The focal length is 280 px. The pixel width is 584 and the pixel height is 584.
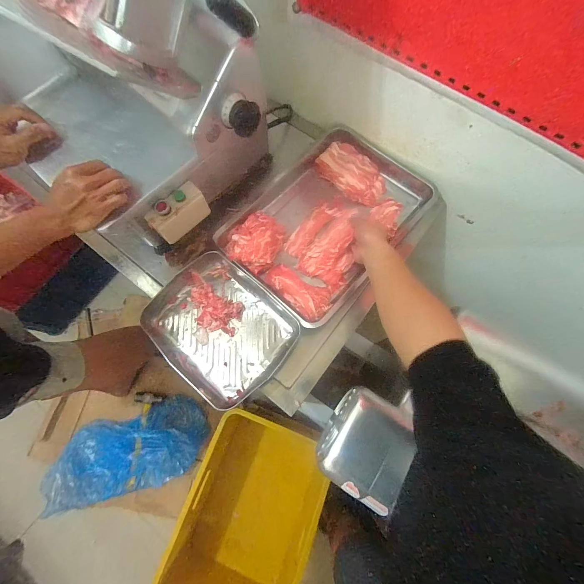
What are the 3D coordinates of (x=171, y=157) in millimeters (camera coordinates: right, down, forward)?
(-257, -287, 608)

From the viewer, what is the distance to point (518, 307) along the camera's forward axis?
0.881 m

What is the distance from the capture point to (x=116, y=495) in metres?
1.178

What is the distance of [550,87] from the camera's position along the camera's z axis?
0.461 meters

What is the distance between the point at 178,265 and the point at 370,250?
45.4 cm

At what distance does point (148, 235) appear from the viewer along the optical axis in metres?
0.681

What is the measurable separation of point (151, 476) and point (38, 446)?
1.800 ft

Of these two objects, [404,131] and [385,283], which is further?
[404,131]

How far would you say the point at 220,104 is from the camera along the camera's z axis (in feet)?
1.804

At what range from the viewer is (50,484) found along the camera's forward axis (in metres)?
1.212

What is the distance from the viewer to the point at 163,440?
1.231 meters

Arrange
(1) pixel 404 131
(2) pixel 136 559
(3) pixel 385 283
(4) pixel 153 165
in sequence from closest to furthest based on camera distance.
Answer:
(3) pixel 385 283, (4) pixel 153 165, (1) pixel 404 131, (2) pixel 136 559

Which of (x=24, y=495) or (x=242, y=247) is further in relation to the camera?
(x=24, y=495)

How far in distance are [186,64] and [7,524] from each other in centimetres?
182.9

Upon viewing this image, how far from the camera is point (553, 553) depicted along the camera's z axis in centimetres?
27.6

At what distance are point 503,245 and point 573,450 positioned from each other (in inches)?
20.12

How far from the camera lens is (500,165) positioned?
60.7cm

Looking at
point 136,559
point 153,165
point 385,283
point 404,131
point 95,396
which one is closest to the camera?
point 385,283

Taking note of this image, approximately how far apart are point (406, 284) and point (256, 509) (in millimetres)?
966

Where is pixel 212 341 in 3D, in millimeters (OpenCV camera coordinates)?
(-180, 112, 645)

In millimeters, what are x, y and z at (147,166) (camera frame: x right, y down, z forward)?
(-296, -258, 584)

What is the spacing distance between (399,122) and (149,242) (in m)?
0.664
